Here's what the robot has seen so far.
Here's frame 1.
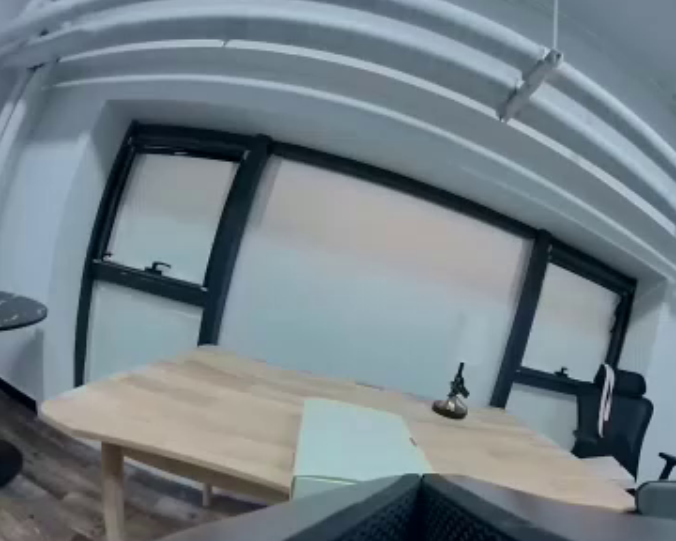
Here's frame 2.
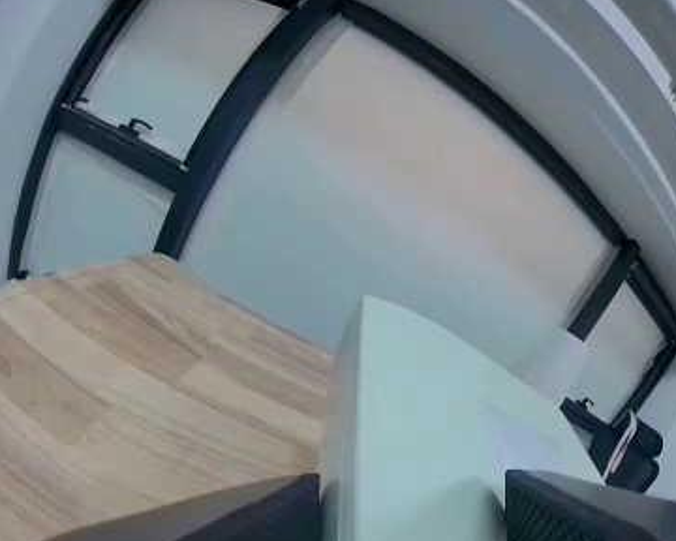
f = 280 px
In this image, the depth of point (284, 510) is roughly 5.8 cm.
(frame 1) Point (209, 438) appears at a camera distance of 46.2 cm.
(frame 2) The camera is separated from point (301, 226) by 104.4 cm.
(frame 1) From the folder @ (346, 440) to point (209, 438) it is 25.5 cm.
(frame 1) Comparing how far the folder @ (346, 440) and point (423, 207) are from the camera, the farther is point (423, 207).
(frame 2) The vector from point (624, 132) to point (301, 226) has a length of 114.4 cm.
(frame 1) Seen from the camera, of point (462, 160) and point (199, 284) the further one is point (199, 284).
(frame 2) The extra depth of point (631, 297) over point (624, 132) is 32.2 cm.
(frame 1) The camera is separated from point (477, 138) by 118.0 cm.
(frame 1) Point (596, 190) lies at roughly 109.1 cm from the camera.
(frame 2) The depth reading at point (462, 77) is 91.5 cm.
